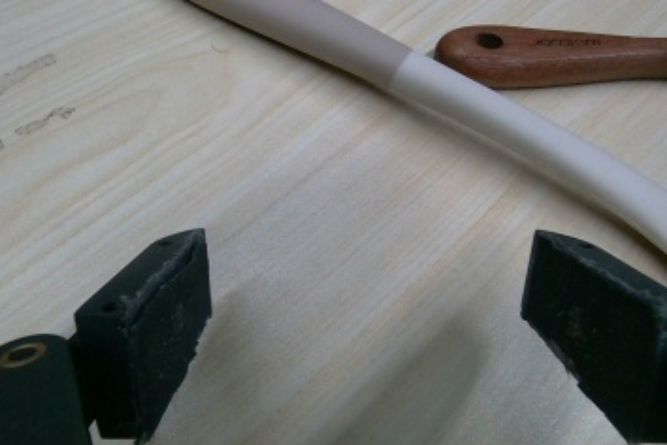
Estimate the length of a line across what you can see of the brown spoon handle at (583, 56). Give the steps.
Actual span: about 1.7 cm
Edge pixels: (583, 33), (583, 82)
Apparent span = 82 - 33 = 49 px
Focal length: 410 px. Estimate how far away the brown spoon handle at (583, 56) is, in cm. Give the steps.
Distance = focal length * actual span / apparent span = 410 * 1.7 / 49 = 14.2 cm
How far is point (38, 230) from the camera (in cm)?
11.6
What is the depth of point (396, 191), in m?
0.13
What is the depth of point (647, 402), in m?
0.06
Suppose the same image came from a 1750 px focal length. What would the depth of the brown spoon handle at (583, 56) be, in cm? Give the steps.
Distance = focal length * actual span / apparent span = 1750 * 1.7 / 49 = 60.7 cm
